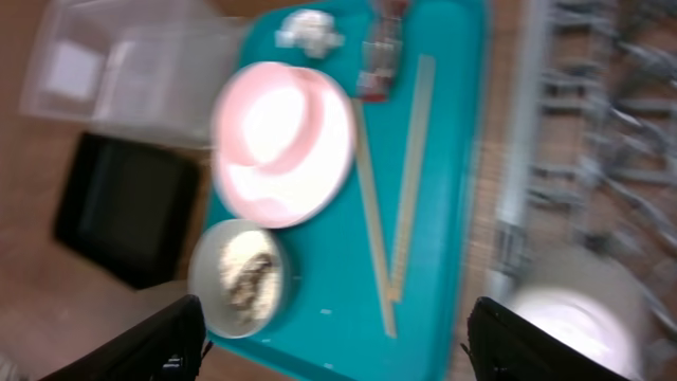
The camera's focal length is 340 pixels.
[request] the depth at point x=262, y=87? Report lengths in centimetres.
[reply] 39.1
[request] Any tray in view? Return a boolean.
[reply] True
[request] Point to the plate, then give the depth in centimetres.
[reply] x=324, y=173, 36.8 cm
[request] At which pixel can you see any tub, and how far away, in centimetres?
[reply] x=116, y=64, 60.2 cm
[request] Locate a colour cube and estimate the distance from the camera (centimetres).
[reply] Not in frame
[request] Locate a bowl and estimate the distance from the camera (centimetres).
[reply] x=243, y=276, 37.2 cm
